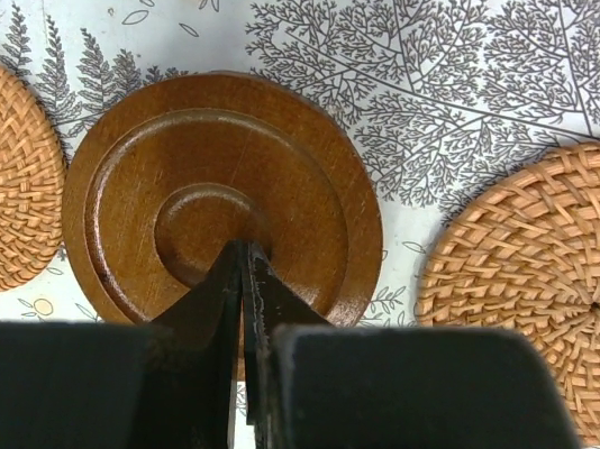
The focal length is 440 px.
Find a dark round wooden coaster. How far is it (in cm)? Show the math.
Location: (205, 161)
Edges: (64, 195), (375, 200)
Size in pixels = √((375 - 64)² + (200 - 195)²) = 311 px
Physical size ≈ 10.3 cm
Depth = focal length × physical size / size in pixels = 440 × 10.3 / 311 = 14.6 cm
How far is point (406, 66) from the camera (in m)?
0.129
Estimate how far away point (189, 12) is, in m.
0.136
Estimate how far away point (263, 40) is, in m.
0.134
